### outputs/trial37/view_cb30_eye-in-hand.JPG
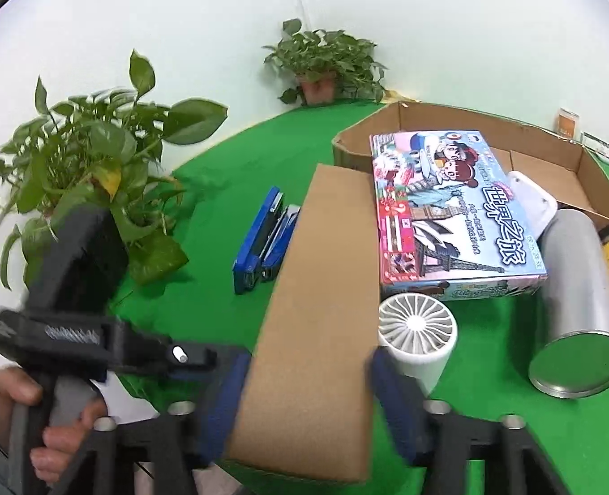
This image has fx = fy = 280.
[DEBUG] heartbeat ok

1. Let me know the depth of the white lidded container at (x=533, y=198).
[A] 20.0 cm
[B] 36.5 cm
A
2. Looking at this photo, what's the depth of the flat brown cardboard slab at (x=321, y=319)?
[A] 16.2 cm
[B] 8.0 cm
A
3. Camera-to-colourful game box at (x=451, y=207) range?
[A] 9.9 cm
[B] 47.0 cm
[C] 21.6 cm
C
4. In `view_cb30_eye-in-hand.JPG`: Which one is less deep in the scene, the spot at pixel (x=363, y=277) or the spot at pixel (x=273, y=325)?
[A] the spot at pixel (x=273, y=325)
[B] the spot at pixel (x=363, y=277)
A
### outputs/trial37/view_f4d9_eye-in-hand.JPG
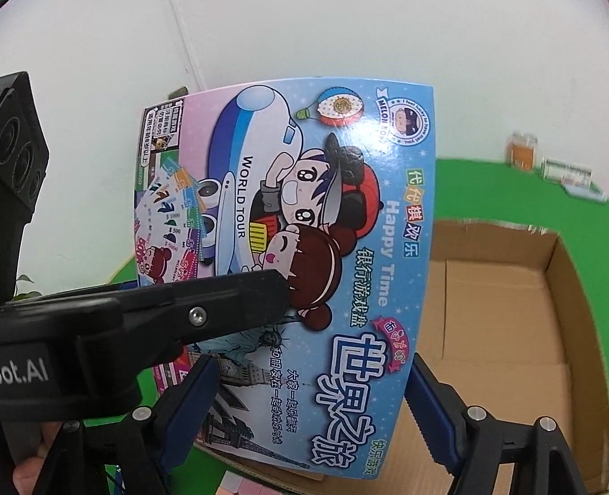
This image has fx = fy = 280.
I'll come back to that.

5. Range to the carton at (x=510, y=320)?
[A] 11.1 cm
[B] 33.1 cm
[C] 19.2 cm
B
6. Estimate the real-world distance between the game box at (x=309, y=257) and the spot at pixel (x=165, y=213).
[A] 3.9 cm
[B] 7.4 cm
B
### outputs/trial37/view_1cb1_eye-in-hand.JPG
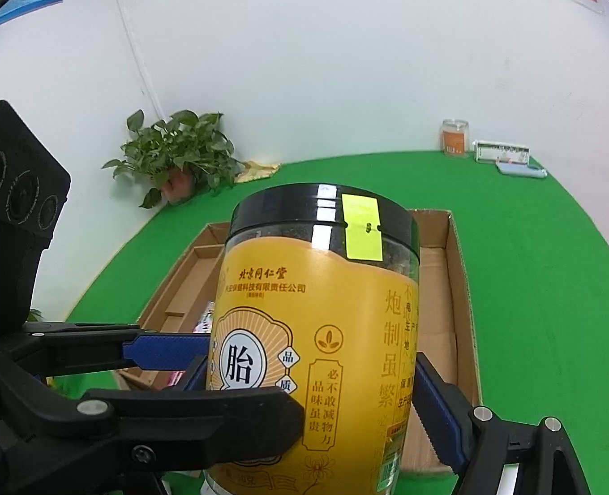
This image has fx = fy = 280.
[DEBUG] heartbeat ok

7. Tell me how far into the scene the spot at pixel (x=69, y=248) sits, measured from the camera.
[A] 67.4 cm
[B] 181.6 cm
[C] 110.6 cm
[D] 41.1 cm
A
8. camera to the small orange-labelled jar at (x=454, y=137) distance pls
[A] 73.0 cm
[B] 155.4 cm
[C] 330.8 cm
A
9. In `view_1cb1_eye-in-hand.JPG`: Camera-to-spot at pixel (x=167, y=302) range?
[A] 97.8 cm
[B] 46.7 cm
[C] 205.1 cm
B
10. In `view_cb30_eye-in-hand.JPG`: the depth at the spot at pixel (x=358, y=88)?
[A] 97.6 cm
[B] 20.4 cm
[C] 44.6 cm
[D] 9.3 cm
A
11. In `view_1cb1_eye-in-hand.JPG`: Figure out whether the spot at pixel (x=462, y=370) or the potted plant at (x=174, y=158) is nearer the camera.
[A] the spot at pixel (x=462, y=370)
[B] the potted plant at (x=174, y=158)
A
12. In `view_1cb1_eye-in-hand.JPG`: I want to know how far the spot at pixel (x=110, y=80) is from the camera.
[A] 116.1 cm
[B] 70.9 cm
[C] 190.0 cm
B
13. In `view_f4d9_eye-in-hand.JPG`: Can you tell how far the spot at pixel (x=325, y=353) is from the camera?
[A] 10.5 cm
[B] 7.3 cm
A
